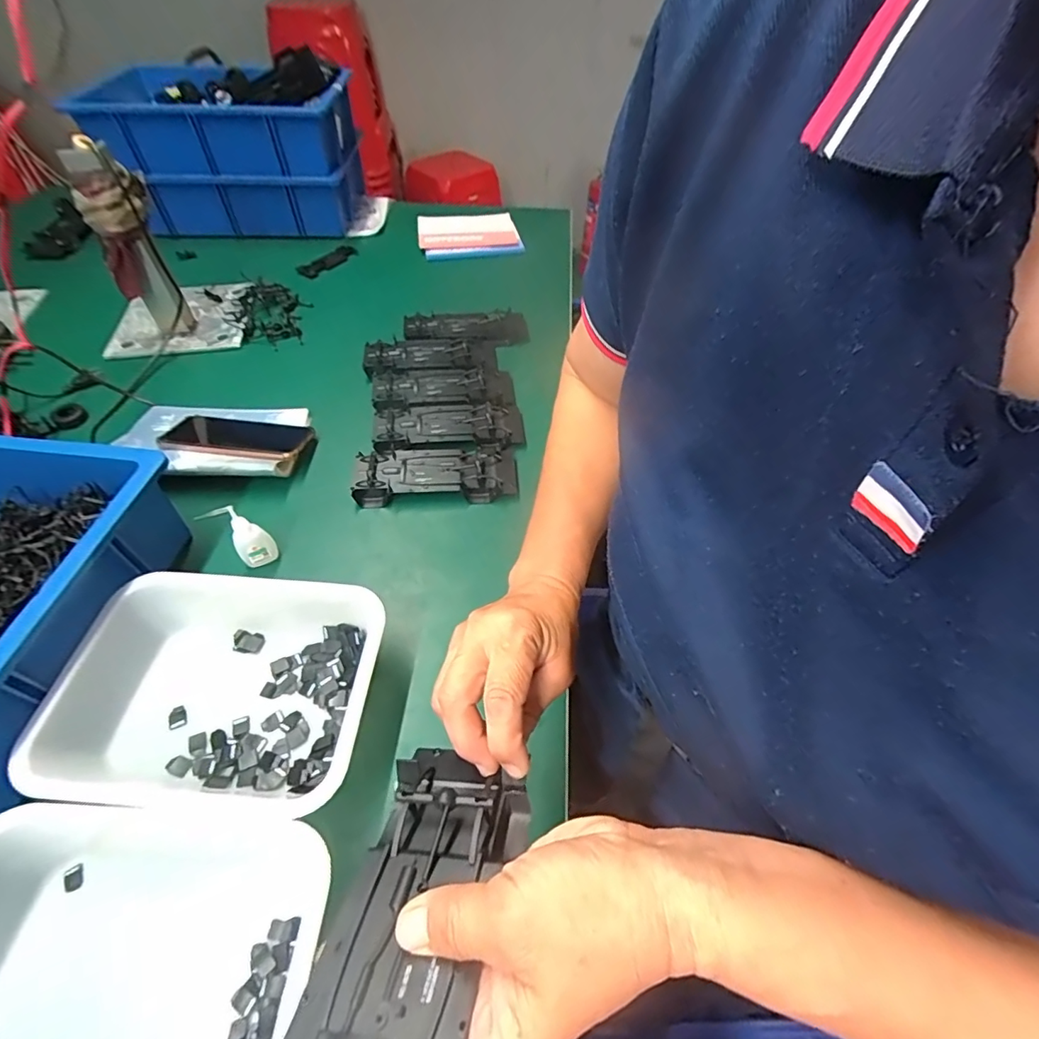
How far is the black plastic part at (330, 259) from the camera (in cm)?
96.5
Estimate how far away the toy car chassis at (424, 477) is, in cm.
61.3
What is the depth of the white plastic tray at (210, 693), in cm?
43.2
